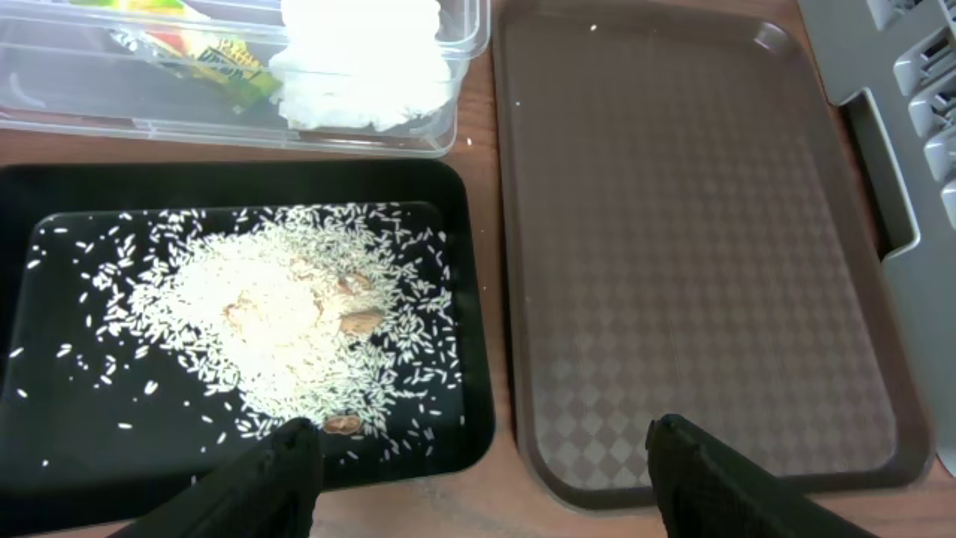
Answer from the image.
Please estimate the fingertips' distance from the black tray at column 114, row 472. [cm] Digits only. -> 25.8
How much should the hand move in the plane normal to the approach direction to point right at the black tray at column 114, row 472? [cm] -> left by 19.2, then down by 13.4
